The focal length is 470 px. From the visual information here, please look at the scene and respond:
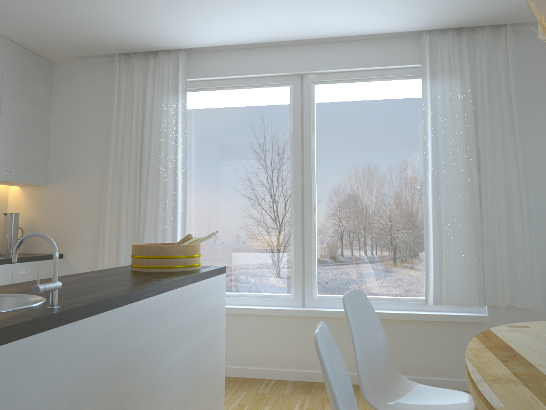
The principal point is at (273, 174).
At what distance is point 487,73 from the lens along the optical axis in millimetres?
3568

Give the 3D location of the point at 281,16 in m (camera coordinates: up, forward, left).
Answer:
(1.15, 3.43, -0.06)

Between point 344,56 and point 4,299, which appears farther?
point 344,56

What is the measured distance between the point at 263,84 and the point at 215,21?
2.38ft

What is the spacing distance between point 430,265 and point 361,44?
1822 mm

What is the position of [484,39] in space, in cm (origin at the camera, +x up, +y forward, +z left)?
(103, 360, -162)

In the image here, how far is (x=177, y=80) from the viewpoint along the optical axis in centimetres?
406

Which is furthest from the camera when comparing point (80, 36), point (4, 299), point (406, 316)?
point (80, 36)

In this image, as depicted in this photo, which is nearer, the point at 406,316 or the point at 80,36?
the point at 406,316

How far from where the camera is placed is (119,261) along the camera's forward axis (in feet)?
12.9

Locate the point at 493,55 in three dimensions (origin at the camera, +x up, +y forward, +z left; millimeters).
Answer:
(913, 3597, -1681)

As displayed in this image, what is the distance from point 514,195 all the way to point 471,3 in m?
1.40

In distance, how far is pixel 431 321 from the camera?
352cm

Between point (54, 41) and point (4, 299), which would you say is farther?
point (54, 41)

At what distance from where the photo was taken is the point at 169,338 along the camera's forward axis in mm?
1988

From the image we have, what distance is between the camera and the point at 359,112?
3889 mm

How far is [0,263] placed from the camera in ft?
11.3

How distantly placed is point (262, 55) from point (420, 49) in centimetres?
129

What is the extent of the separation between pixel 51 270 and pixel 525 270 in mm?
3740

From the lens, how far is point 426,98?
3679 millimetres

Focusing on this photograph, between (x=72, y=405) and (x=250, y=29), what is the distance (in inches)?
116

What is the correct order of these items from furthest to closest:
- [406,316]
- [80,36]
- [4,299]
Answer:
1. [80,36]
2. [406,316]
3. [4,299]

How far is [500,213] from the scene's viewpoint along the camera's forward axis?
135 inches
